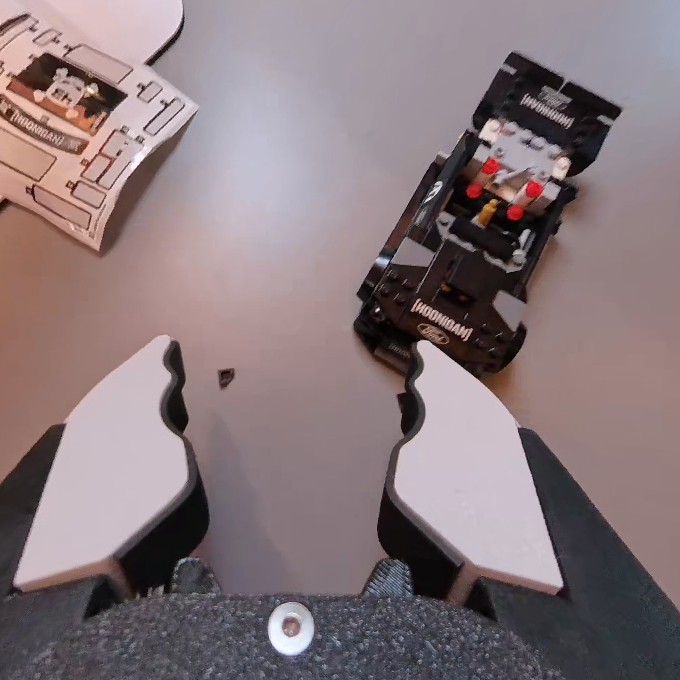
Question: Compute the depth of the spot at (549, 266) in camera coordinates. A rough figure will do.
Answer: 23 centimetres

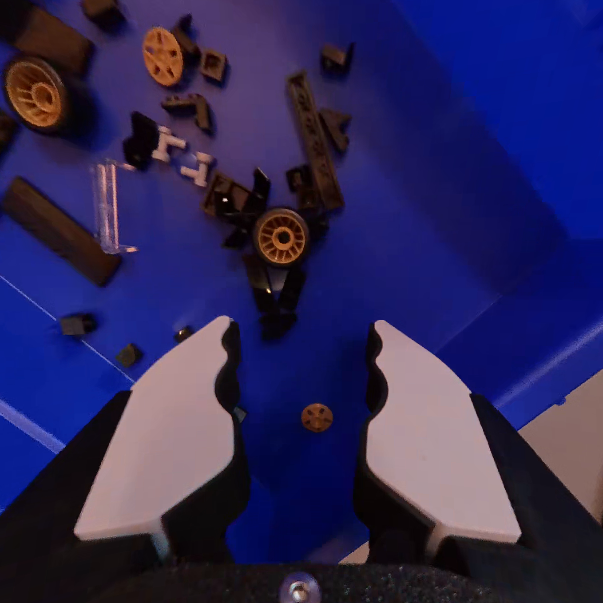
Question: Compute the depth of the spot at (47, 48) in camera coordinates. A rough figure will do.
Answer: 14 centimetres

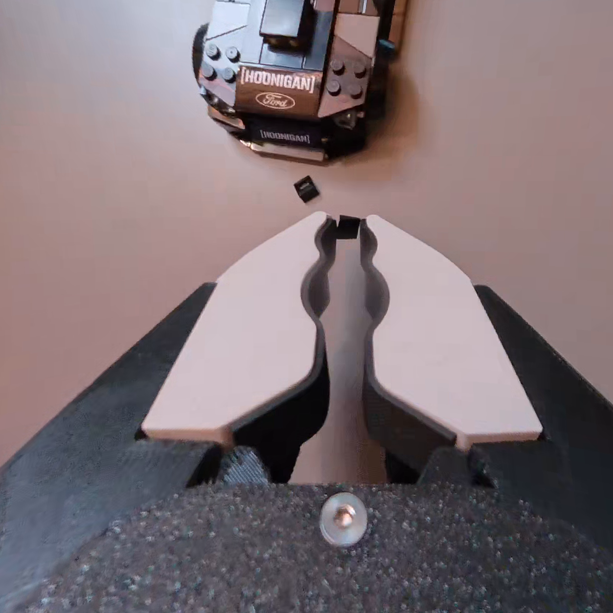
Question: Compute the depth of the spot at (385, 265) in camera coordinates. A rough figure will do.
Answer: 10 centimetres

